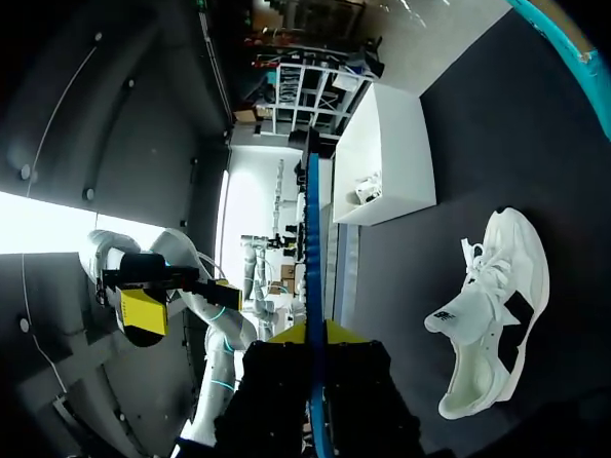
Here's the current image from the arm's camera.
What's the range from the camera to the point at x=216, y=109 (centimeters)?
375.4
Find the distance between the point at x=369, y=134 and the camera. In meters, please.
0.603
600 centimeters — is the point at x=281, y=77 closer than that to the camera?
yes
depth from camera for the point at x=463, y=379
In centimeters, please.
18.3
